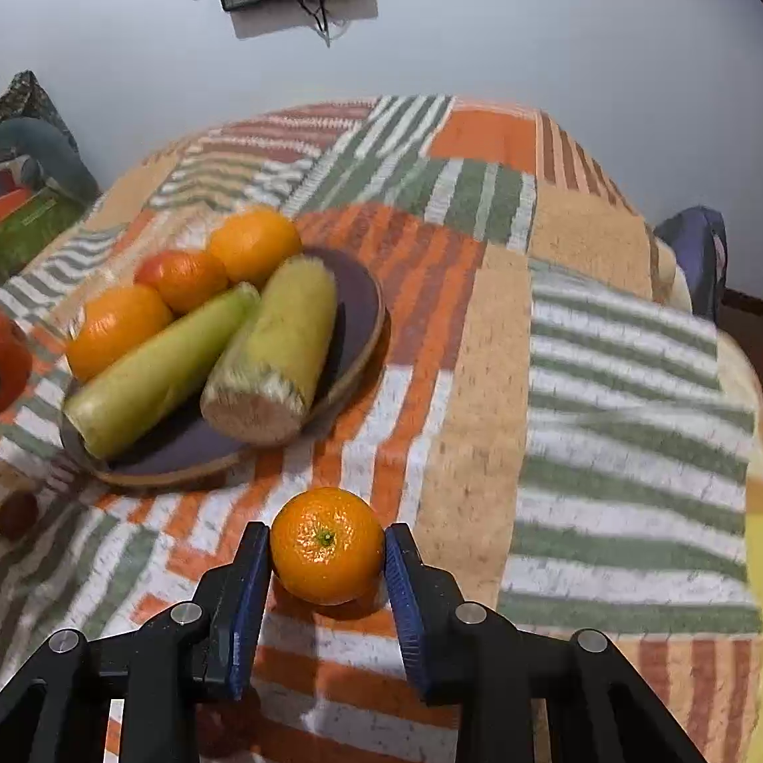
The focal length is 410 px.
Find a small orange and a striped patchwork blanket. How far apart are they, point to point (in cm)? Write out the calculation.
Small orange: at (326, 537), depth: about 10.6 cm
Striped patchwork blanket: at (569, 438), depth: about 13.2 cm
Gap in the image plane: about 9.3 cm
Depth gap = 13.2 - 10.6 = 2.6 cm
Distance = sqrt(gap in the image plane^2 + depth gap^2) = sqrt(9.3^2 + 2.6^2) = 9.7 cm
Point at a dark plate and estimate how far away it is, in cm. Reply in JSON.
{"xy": [181, 448], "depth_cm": 17.0}
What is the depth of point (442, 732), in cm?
9.2
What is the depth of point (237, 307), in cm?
19.1
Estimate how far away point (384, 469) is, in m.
0.144
